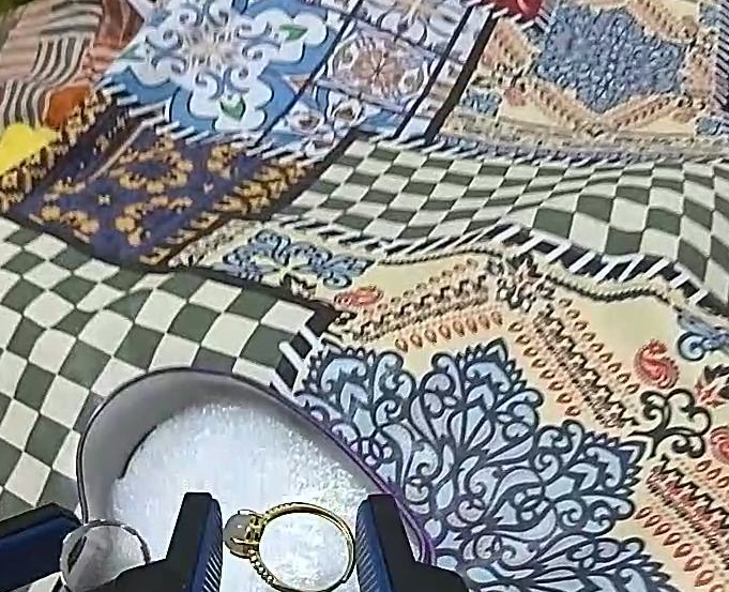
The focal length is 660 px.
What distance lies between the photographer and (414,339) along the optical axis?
0.680 ft

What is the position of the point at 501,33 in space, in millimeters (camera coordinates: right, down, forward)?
(99, -182, 430)

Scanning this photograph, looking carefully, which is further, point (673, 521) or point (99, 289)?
point (99, 289)

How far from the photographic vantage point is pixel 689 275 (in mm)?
227

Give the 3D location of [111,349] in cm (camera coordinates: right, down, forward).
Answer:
(-8.7, 1.8, 21.7)

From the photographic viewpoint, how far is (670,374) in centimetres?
19.7

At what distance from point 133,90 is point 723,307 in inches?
12.75

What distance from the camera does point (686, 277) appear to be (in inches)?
8.88

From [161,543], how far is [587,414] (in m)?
0.13

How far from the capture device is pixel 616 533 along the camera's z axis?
16.4 centimetres

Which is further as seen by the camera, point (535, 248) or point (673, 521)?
point (535, 248)

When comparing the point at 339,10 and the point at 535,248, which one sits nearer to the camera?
the point at 535,248

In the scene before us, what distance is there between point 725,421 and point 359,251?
0.15 meters

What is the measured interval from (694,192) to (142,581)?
0.26 m

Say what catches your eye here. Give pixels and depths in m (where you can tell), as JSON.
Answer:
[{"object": "small stone", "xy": [244, 530], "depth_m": 0.152}, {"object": "silver ring", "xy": [103, 532]}, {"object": "box", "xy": [130, 396], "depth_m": 0.177}]

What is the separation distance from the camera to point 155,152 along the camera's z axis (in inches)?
13.43

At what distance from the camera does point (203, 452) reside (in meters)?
0.17

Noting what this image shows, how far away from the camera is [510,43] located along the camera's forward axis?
0.43 metres
